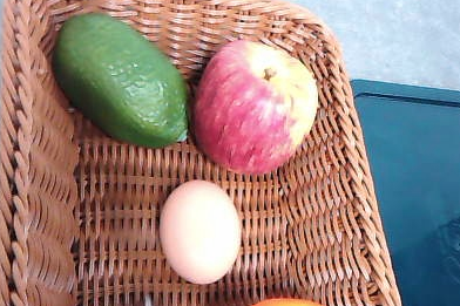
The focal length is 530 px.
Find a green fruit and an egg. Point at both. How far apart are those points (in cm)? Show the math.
Green fruit: pixel (115, 76), depth: about 27.9 cm
Egg: pixel (198, 224), depth: about 28.0 cm
Gap across the image: about 8.9 cm
Depth gap = 28.0 - 27.9 = 0.1 cm
Total distance = sqrt(gap across the image^2 + depth gap^2) = sqrt(8.9^2 + 0.1^2) = 8.9 cm
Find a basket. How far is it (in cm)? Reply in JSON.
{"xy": [79, 259], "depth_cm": 28.7}
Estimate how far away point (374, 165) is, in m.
0.403
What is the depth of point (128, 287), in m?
0.290
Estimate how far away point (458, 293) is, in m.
0.387
